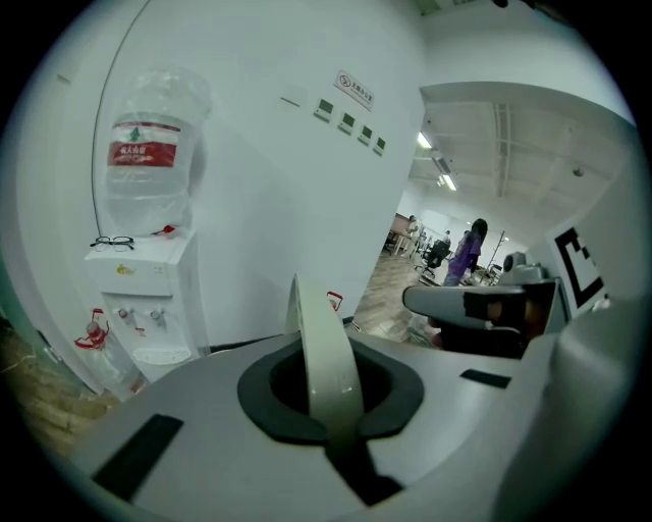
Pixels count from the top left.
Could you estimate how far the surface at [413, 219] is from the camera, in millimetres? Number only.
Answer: 4029
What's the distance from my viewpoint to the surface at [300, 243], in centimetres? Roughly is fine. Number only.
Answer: 73
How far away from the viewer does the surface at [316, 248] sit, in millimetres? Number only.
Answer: 793
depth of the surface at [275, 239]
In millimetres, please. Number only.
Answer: 651
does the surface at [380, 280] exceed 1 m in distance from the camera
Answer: yes
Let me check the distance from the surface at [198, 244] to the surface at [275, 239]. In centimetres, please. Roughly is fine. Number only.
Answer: 31
